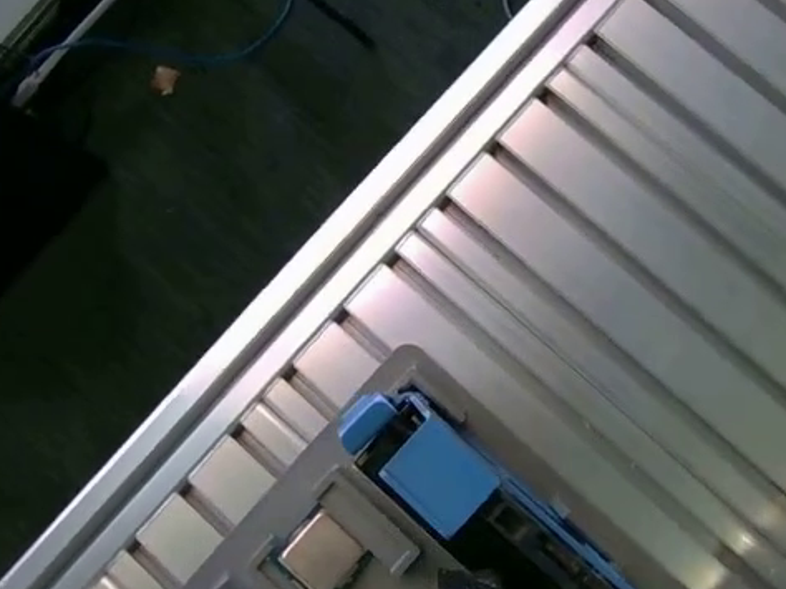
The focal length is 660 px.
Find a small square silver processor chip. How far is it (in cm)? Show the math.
Location: (320, 556)
Edges: (298, 531), (347, 580)
Span in pixels = √((347 − 298)² + (580 − 531)²) = 69 px
Actual span ≈ 3.3 cm
Distance = focal length × actual span / span in pixels = 660 × 3.3 / 69 = 31.6 cm
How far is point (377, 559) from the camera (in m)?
0.320
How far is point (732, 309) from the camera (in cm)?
33.2
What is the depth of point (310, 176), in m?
1.165
